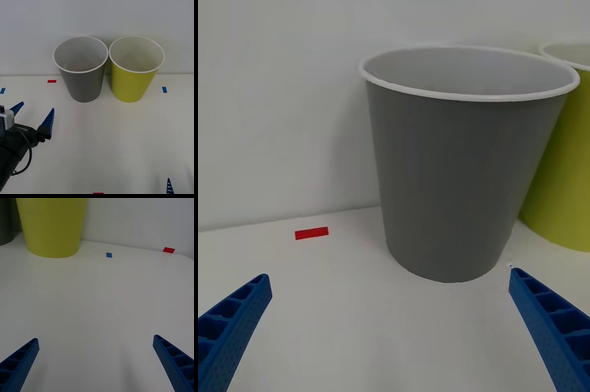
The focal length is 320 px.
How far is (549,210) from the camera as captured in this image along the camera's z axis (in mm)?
419

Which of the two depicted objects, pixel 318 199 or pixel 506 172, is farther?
pixel 318 199

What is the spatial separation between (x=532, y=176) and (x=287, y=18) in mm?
307

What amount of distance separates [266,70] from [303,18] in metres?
0.071

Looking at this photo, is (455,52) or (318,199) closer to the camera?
(455,52)

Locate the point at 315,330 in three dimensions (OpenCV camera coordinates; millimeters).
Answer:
(-79, 137, 327)

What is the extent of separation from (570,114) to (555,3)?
172 mm

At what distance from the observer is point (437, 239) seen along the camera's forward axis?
1.117ft

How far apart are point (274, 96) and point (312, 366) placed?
0.296 meters

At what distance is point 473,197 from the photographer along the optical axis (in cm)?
30.0

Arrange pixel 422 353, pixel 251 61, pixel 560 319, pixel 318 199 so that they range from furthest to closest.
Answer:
1. pixel 318 199
2. pixel 251 61
3. pixel 422 353
4. pixel 560 319

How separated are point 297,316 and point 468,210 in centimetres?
20.9

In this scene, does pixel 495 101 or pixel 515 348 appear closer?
pixel 495 101

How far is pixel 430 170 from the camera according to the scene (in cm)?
28.7

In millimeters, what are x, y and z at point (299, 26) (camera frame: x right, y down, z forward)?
(-104, -186, 345)

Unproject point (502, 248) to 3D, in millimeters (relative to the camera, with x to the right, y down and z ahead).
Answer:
(132, 63, 391)

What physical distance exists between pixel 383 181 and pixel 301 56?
0.567ft

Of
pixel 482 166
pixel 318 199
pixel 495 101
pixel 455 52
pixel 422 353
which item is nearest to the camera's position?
pixel 495 101

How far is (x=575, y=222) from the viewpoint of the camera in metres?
0.401

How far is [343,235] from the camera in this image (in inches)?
17.64

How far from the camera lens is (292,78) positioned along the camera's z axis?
0.371 meters

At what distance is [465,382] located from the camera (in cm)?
28.7

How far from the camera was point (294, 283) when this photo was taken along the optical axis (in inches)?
14.89
